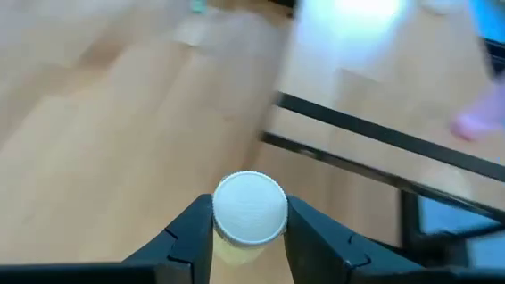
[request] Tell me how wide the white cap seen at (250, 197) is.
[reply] approx. 2.5 cm
